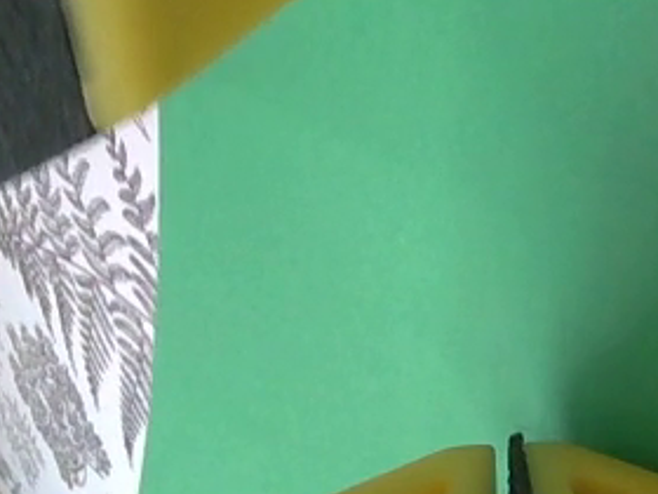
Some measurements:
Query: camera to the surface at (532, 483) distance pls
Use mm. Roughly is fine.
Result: 81
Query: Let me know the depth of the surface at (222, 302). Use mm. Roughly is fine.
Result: 155
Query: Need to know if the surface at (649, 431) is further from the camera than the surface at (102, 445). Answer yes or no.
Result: no
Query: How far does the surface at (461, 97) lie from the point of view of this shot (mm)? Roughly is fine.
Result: 92
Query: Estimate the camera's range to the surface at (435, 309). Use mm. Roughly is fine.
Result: 109
